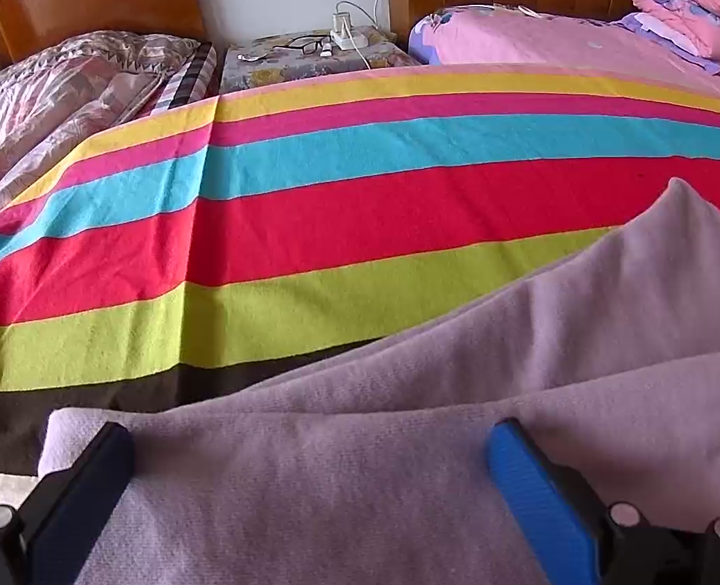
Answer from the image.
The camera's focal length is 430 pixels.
How far does the point at (240, 520) lie from the point of view of this shot? A rough figure will do.

Close to 10 cm.

What is the depth value of the point at (525, 274)? A rough figure will do.

Estimated at 18 cm.

Which sits further from the lens, the point at (62, 324) or the point at (360, 354)?

The point at (62, 324) is the farther one.

Between the point at (421, 418) and the point at (446, 567), what's closest to the camera?

The point at (446, 567) is nearer.

I'd like the distance from the camera to the point at (423, 466). A rough figure will do.

Around 11 cm.

